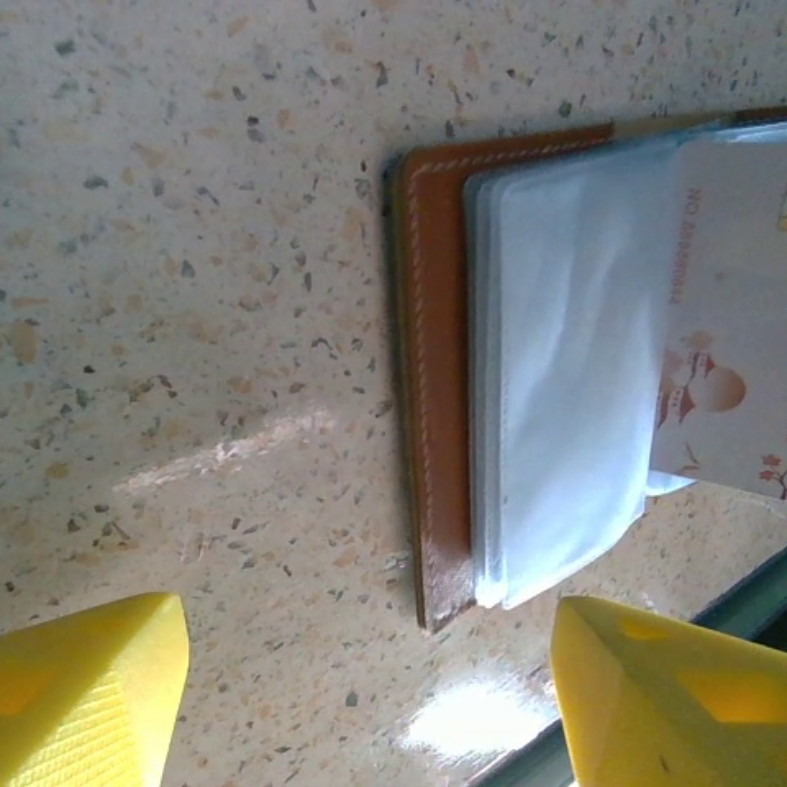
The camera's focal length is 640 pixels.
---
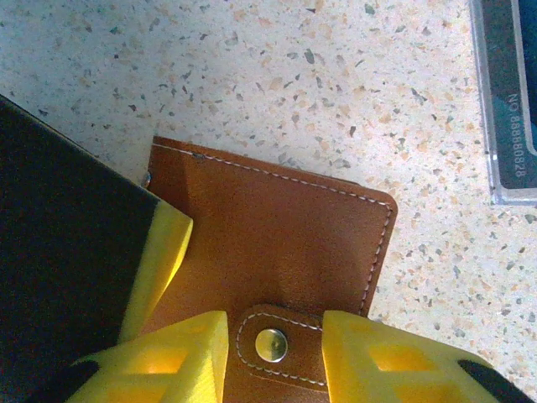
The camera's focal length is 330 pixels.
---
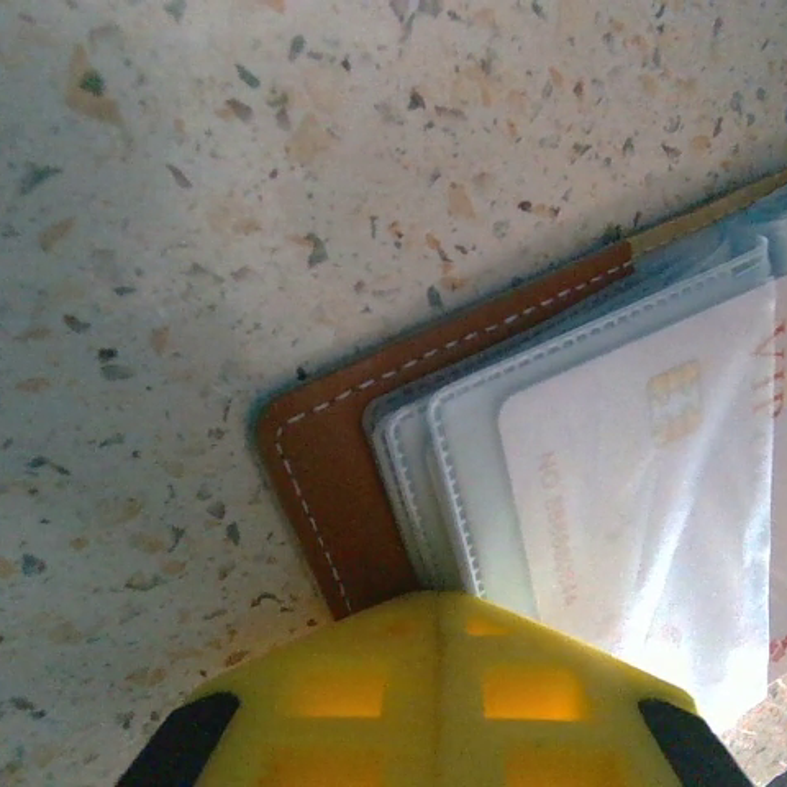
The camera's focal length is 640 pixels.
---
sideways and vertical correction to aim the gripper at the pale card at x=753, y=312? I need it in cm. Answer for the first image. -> Right by 8.4 centimetres, then up by 2.5 centimetres.
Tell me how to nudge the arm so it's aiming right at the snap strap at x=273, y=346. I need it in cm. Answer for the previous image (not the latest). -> Left by 0.0 centimetres, then down by 1.0 centimetres.
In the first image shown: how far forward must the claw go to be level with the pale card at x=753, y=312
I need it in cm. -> 6.6 centimetres.
